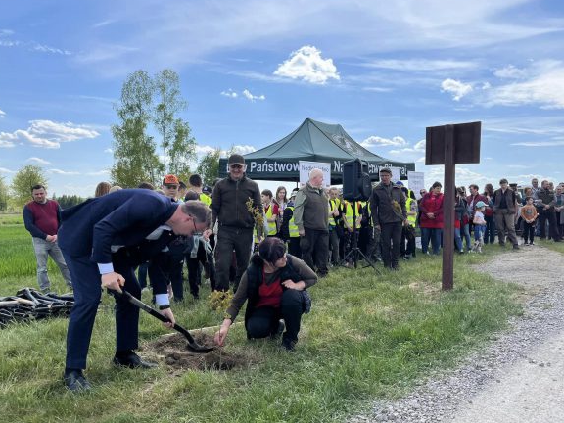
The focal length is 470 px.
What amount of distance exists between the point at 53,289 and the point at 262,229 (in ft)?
14.4

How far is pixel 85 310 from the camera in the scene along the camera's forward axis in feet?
12.2

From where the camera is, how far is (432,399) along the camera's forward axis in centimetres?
346

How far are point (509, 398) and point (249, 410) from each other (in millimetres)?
1947

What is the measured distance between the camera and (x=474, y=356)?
4351 mm

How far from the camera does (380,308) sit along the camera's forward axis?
20.1 ft

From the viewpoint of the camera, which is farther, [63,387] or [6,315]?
[6,315]

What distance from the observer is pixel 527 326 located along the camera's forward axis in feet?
17.4

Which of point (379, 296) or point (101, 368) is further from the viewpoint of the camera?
point (379, 296)

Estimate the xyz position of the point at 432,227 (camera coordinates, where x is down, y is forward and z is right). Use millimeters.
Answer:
(409, 11908, 3797)

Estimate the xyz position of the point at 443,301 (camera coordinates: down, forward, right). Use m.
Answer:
(1.22, 6.40, 2.19)

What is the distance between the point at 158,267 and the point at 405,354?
2.40 m

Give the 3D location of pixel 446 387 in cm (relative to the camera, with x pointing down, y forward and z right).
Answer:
(138, 369, 130)

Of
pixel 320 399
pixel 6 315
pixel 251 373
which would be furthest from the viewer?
pixel 6 315

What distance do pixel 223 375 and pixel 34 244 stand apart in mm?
5585

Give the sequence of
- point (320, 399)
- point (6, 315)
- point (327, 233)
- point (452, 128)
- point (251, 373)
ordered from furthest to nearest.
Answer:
1. point (327, 233)
2. point (452, 128)
3. point (6, 315)
4. point (251, 373)
5. point (320, 399)

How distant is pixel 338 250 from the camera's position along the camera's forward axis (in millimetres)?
10670

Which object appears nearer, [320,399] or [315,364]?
[320,399]

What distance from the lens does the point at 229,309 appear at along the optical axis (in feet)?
14.5

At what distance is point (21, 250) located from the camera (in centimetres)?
1490

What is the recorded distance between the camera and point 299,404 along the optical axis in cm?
318

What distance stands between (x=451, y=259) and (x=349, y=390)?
4.40 metres

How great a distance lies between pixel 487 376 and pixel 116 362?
10.6 ft
